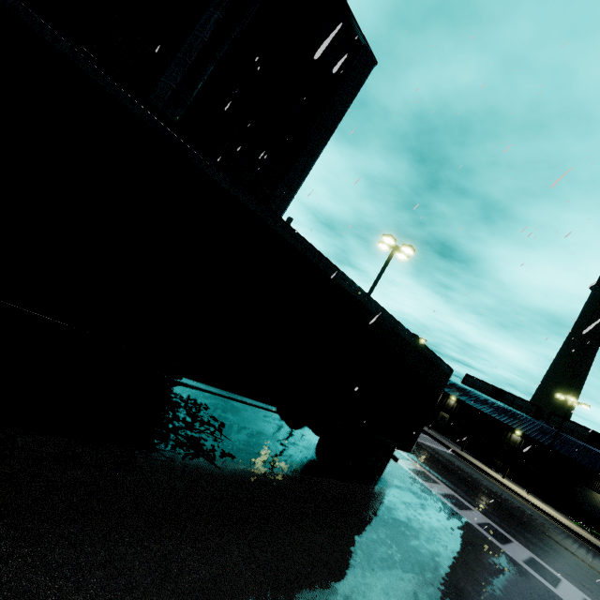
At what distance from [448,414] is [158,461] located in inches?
2111

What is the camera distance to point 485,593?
6020mm

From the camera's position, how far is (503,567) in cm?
794

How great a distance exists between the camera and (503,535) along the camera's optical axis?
35.8 feet

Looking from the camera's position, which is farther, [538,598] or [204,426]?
[538,598]

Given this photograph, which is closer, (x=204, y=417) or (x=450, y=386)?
(x=204, y=417)

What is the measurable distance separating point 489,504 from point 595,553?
12.0 metres

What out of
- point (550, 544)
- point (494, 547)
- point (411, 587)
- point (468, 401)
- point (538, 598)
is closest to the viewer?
point (411, 587)

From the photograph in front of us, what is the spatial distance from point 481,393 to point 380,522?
52155 mm

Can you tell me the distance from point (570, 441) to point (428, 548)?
45466 mm

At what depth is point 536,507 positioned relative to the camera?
23.6 metres

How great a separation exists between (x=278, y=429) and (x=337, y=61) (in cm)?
1495

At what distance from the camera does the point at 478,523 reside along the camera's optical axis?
10.6 metres

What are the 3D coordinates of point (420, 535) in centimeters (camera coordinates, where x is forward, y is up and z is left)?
(691, -543, -277)

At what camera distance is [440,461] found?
19.0 meters

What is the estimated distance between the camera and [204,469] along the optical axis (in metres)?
4.75

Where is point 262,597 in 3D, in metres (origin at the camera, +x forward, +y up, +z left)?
(3.20, -3.18, 0.41)

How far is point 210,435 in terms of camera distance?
5863 millimetres

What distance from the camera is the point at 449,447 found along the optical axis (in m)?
29.2

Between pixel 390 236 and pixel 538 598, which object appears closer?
pixel 538 598

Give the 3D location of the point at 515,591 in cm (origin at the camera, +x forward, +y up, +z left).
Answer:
(695, -674, -498)

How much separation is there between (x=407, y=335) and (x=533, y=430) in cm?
4368

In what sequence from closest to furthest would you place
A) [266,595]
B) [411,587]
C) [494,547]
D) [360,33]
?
[266,595] < [411,587] < [494,547] < [360,33]
